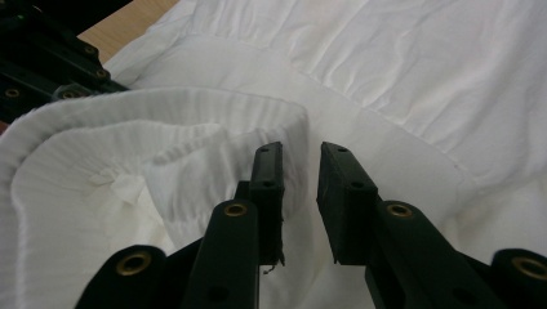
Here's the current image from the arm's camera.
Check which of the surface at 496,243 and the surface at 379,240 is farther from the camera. The surface at 496,243.
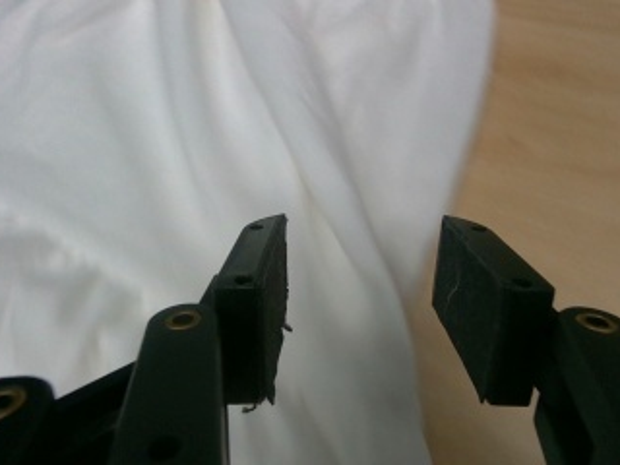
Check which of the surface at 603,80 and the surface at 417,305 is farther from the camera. The surface at 603,80.
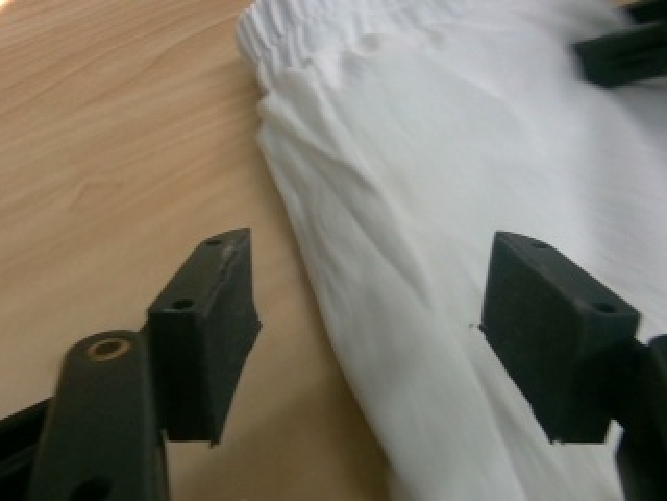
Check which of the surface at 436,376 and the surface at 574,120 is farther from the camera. The surface at 574,120.
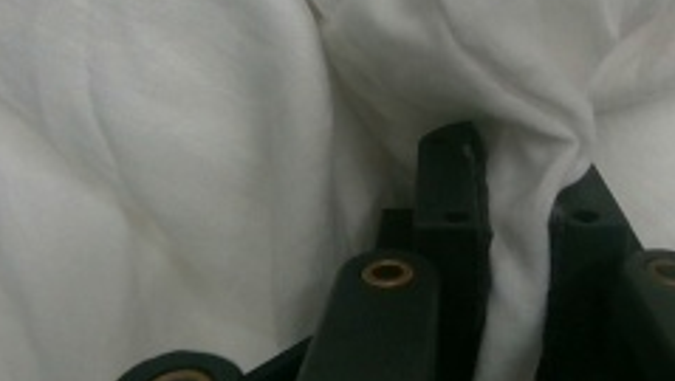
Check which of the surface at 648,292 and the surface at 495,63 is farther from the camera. The surface at 495,63.
